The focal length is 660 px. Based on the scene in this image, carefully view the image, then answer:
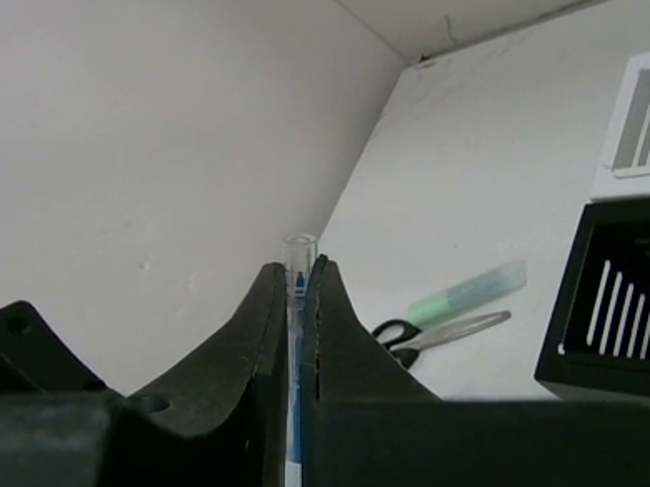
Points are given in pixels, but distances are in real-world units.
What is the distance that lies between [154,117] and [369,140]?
0.959 ft

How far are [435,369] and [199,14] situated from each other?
0.530m

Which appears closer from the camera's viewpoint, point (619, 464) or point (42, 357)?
point (619, 464)

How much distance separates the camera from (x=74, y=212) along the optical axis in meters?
0.734

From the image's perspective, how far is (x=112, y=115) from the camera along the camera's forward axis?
2.487 ft

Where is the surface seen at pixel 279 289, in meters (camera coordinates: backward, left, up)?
(-0.124, 0.008, -0.008)

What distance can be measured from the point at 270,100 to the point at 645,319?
59.7 centimetres

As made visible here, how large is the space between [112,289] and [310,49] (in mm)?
418

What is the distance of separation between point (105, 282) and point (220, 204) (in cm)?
16.8

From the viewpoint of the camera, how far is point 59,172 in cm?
72.6

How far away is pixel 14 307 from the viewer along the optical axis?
214mm

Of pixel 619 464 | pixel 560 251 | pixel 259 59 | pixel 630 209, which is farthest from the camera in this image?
pixel 259 59

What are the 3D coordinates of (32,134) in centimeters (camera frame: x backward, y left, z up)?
(-71.2, 32.0, 12.0)

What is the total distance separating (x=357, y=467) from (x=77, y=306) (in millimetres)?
757

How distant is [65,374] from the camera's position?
20.4cm

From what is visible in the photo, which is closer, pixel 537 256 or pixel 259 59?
pixel 537 256

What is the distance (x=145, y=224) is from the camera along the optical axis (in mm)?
776

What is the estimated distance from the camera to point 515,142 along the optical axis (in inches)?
25.93

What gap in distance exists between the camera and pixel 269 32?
2.846ft

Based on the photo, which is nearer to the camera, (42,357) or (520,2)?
(42,357)

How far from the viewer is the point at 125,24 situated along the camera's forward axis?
0.768 m

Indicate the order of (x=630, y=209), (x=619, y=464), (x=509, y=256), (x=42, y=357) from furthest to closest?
(x=509, y=256)
(x=630, y=209)
(x=42, y=357)
(x=619, y=464)

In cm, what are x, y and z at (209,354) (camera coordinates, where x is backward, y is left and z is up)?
(-9.3, 1.6, -1.5)
